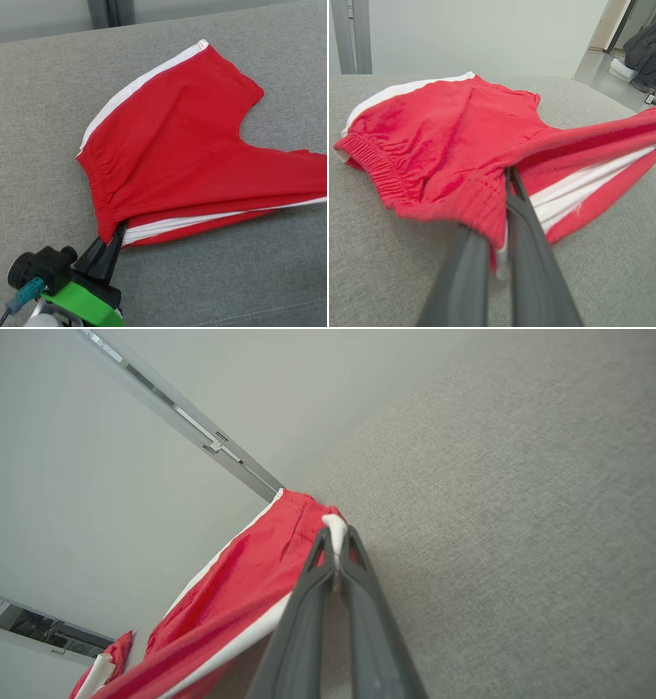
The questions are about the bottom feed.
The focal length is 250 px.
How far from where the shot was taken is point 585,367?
0.197 meters

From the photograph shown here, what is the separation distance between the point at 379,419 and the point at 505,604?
0.314 meters

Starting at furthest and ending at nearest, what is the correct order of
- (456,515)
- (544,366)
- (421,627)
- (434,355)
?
(434,355) → (544,366) → (456,515) → (421,627)

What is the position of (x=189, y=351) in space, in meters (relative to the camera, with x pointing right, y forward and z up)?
(-0.323, 0.575, 0.376)

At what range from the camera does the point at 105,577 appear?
88.5 cm

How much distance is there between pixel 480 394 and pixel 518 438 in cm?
9.4

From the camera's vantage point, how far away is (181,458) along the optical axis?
0.706 meters

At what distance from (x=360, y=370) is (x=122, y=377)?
22.93 inches

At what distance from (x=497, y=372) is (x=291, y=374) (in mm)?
499

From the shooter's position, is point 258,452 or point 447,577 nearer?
point 447,577

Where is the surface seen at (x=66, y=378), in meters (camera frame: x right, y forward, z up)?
(-0.619, 0.561, 0.318)

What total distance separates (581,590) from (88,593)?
132.1 cm

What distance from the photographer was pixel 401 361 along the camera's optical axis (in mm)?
656

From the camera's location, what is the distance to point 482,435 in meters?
0.223

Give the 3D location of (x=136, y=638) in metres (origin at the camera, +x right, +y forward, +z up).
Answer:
(-0.415, 0.531, -0.271)

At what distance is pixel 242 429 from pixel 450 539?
2.127 ft

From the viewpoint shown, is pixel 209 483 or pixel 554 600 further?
pixel 209 483

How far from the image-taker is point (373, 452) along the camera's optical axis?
326 millimetres

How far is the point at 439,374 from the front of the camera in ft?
1.150

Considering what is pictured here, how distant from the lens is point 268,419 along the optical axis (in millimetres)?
684

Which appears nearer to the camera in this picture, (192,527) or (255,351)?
(255,351)

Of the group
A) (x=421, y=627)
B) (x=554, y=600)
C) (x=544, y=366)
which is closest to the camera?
(x=554, y=600)

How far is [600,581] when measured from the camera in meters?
0.120
